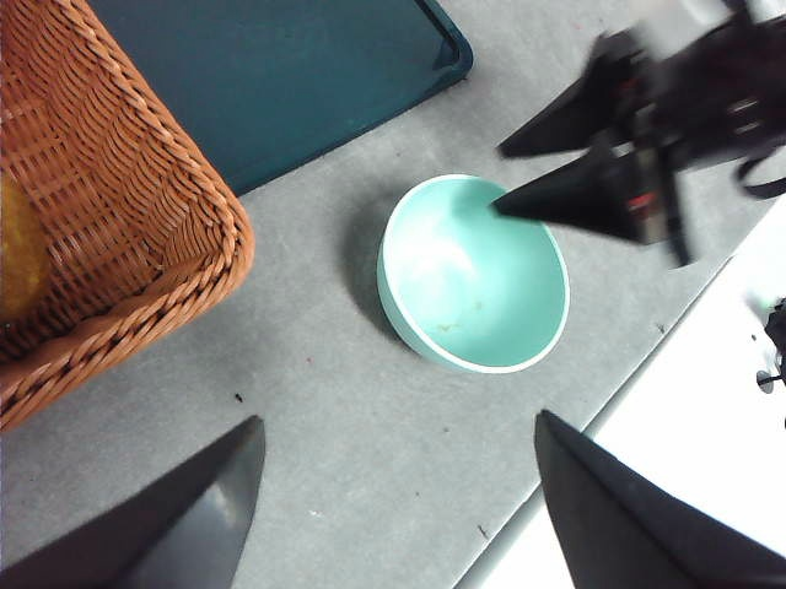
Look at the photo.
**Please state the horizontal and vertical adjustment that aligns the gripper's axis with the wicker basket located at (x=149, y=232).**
left by 0.132 metres and up by 0.000 metres

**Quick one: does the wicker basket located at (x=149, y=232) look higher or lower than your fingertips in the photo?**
higher

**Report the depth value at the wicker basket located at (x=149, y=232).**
around 0.289 metres

